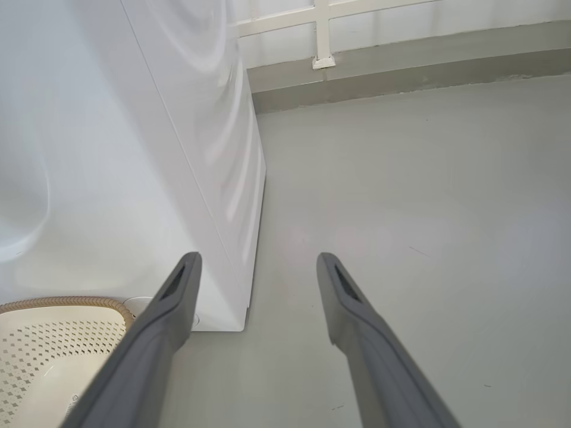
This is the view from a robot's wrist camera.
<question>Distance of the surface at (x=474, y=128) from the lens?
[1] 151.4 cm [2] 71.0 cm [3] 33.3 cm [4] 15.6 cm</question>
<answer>2</answer>
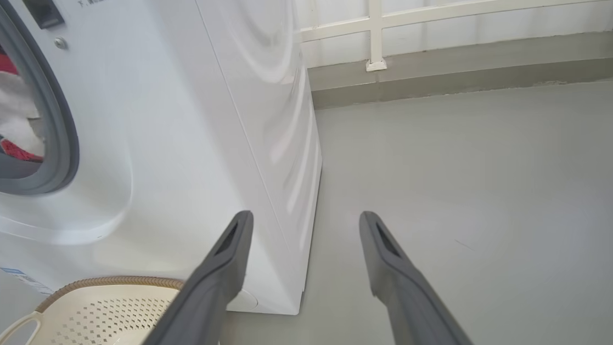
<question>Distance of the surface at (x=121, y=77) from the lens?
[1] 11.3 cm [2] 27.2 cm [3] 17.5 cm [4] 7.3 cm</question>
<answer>3</answer>
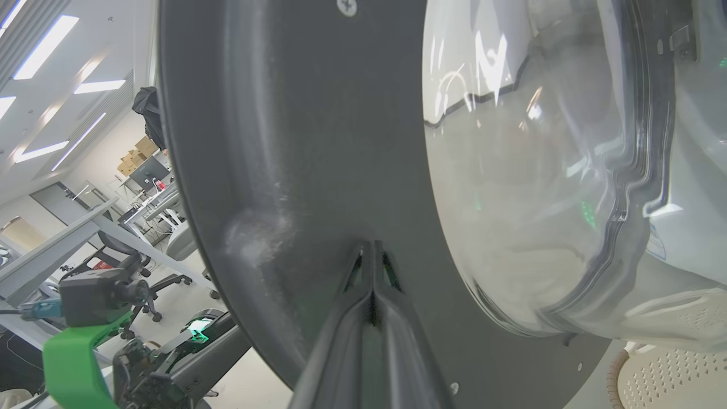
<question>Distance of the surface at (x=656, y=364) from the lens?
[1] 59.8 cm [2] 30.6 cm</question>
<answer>2</answer>
